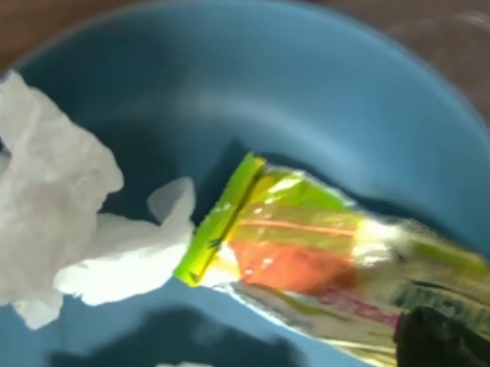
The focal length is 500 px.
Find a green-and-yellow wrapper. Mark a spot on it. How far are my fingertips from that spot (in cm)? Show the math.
Where the fingertips would meet: pixel (185, 336), depth ≈ 9.5 cm
Green-and-yellow wrapper: pixel (332, 266), depth ≈ 17.9 cm
Forward = object depth − fingertip depth = 17.9 − 9.5 = 8.4 cm
Right of the fingertips ≈ 5.2 cm
Down from the fingertips ≈ 0.5 cm
Total distance = √(forward² + right² + down²) = √(8.4² + 5.2² + 0.5²) = 9.9 cm
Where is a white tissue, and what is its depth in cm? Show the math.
Pixel: (56, 249)
Edge pixels: (5, 303), (102, 146)
Apparent span = √((102 − 5)² + (303 − 146)²) = 185 px
Physical span ≈ 4.8 cm
Distance from the camera = focal length × physical span / apparent span = 500 × 4.8 / 185 = 13.0 cm
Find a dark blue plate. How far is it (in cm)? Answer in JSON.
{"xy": [203, 76], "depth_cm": 18.8}
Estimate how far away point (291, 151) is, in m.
0.20
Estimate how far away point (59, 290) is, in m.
0.14
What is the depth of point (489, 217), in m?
0.17
